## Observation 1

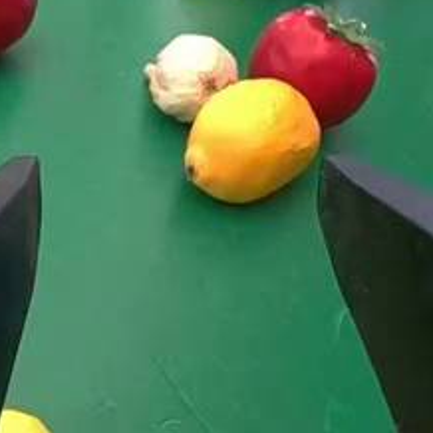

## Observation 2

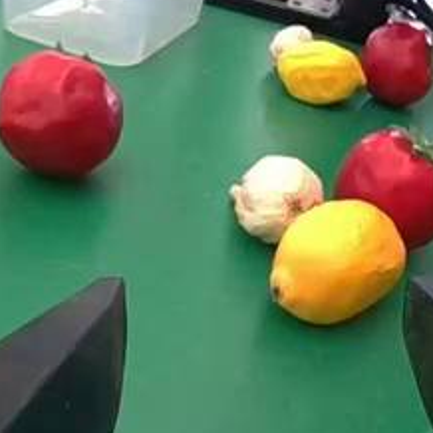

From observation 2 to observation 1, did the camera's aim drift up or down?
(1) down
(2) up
1

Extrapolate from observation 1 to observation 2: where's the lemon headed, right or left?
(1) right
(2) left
1

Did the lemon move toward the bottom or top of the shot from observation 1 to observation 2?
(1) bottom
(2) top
1

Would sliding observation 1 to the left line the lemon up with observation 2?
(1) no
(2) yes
1

